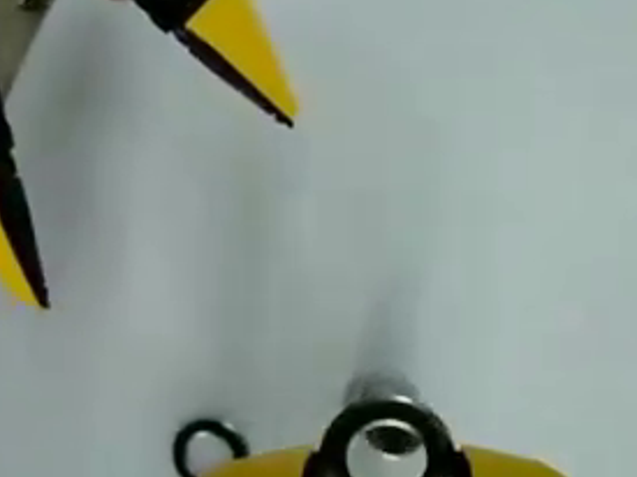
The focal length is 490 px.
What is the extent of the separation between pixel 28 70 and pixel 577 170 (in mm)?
314

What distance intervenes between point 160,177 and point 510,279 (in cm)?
17.1

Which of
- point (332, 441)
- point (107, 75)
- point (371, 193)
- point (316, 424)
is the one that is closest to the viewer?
point (332, 441)

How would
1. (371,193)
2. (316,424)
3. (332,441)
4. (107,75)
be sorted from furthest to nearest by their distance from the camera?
1. (107,75)
2. (371,193)
3. (316,424)
4. (332,441)

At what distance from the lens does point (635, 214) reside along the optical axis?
216mm

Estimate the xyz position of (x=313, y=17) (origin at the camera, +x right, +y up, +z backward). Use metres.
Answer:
(-0.004, 0.118, -0.245)

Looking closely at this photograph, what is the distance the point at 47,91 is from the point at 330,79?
16.2cm

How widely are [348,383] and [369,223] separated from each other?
2.80 inches

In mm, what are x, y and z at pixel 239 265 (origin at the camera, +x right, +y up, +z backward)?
(-35, -12, -217)

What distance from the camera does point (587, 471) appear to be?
190 millimetres

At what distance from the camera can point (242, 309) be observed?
0.699 feet

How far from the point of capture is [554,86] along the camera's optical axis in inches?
9.15

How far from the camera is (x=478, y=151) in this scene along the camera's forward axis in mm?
225

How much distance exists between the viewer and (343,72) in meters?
0.24

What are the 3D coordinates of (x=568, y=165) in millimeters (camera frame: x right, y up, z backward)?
(125, 37, -222)

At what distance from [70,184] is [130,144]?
0.04m

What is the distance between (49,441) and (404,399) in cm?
18.4

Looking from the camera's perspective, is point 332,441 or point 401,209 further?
point 401,209

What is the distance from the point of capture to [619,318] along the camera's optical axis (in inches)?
8.07

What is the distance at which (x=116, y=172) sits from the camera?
0.753ft

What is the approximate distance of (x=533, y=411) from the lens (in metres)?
0.20

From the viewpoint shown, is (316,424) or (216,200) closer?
(316,424)

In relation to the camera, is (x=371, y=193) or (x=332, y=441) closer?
(x=332, y=441)
